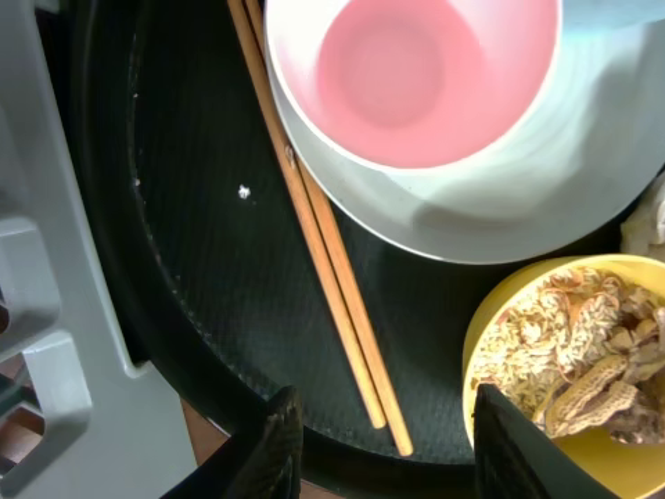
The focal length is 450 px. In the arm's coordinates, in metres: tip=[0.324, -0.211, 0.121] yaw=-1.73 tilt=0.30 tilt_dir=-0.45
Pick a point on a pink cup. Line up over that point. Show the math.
Pink cup: at (412, 69)
Spot straight below the gripper: (366, 276)
Offset right in the image ≈ 0.019 m
Offset up in the image ≈ 0.094 m
Image right, in the arm's axes = (cos(yaw), sin(yaw)) = (cos(-1.73), sin(-1.73)) = (-0.159, -0.987)
Image up, in the arm's axes = (-sin(yaw), cos(yaw)) = (0.987, -0.159)
Move = offset right * image right + offset up * image up = 0.019 * (-0.159, -0.987) + 0.094 * (0.987, -0.159) = (0.090, -0.034) m
New position = tip + move = (0.324, -0.211) + (0.090, -0.034) = (0.414, -0.245) m
Distance to move = sqrt(0.090^2 + (-0.034)^2) = 0.096 m
Lined up to begin with (within 0.02 m)? 0.096 >= 0.02, so no
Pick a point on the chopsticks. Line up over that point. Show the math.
Chopsticks: at (319, 257)
Spot straight below the gripper: (366, 276)
Offset right in the image ≈ -0.022 m
Offset up in the image ≈ 0.011 m
Image right, in the arm's axes = (cos(yaw), sin(yaw)) = (cos(-1.73), sin(-1.73)) = (-0.159, -0.987)
Image up, in the arm's axes = (-sin(yaw), cos(yaw)) = (0.987, -0.159)
Move = offset right * image right + offset up * image up = -0.022 * (-0.159, -0.987) + 0.011 * (0.987, -0.159) = (0.014, 0.020) m
New position = tip + move = (0.324, -0.211) + (0.014, 0.020) = (0.338, -0.191) m
Distance to move = sqrt(0.014^2 + 0.020^2) = 0.024 m
Lined up to begin with (within 0.02 m)? 0.024 >= 0.02, so no
